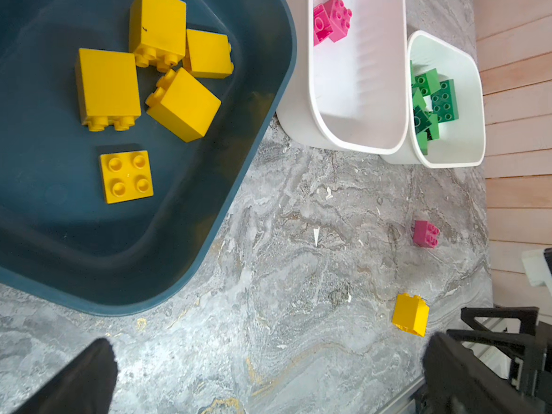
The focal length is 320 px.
**What's the lateral misalignment of the pink brick seen at (426, 233) relative to the jaws? Give it in millimetres. Tell me briefly.**
Roughly 242 millimeters right for the pink brick seen at (426, 233).

**gripper cam: up or down to line up with the yellow brick seen at (104, 69)? Tell me briefly.**
Up, in the camera frame.

**How far left/right must the TCP travel to sit in line with the yellow brick seen at (104, 69)? Give it in millimetres. Tell me briefly.**
Maybe 100 millimeters left.

**How far away along the pointing direction is the yellow brick seen at (104, 69) from the gripper fingertips? Give it in millimetres. Tell me briefly.**
144 millimeters along the approach axis.

**How far should I advance the hand so its fingertips are level with the pink brick seen at (426, 233)? Give it in millimetres. Answer in a sentence.**
The pink brick seen at (426, 233) is 321 millimeters ahead.

